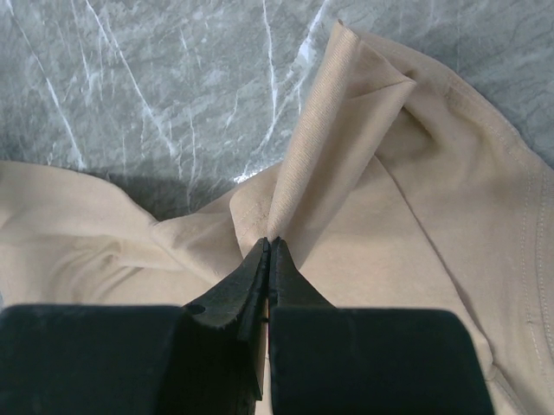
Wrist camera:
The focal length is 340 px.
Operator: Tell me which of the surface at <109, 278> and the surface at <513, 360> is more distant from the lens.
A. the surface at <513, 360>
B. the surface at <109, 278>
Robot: B
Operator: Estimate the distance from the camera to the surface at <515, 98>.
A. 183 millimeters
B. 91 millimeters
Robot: A
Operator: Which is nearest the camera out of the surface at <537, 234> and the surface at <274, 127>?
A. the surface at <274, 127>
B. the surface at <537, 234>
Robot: B
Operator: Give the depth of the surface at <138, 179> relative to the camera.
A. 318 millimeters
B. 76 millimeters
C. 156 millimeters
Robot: A
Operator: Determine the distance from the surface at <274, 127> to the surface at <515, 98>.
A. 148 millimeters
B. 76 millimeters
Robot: A
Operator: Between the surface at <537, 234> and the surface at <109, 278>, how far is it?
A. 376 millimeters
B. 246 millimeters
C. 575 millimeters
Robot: A
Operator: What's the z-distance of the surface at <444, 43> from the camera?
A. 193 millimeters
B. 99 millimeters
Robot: A
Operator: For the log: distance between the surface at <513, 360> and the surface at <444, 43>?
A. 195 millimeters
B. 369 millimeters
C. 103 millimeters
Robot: A
